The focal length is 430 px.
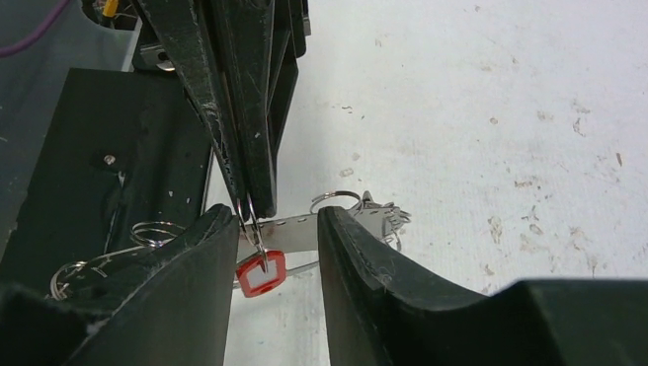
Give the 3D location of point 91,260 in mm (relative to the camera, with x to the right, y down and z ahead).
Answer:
(-166, 56, 294)

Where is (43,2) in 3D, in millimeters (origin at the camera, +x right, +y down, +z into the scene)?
(-271, -175, 382)

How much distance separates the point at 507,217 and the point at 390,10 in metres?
0.229

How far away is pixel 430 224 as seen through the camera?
1.123 feet

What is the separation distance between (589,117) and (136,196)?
39.9cm

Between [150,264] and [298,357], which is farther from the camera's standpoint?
[298,357]

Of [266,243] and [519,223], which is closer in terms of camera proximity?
[266,243]

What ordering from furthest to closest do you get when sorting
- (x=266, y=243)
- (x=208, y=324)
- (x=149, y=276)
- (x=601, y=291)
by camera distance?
(x=266, y=243)
(x=208, y=324)
(x=149, y=276)
(x=601, y=291)

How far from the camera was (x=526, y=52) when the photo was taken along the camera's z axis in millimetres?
429

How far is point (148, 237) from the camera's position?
0.308 meters

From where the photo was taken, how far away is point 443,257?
333 millimetres

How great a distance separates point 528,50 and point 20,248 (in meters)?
0.476

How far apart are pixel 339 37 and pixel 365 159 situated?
132mm

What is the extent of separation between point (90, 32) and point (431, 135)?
32.5 centimetres

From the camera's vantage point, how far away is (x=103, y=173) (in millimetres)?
321

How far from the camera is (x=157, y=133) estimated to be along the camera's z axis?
34.2 cm

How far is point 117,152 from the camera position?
0.329m

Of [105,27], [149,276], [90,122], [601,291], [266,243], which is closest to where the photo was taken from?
[601,291]

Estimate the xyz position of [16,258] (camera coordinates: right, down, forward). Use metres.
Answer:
(-0.219, 0.055, 0.288)

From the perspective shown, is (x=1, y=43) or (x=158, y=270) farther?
(x=1, y=43)

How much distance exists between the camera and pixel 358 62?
399 millimetres

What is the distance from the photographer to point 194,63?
0.141m

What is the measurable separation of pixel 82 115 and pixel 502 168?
0.354 meters
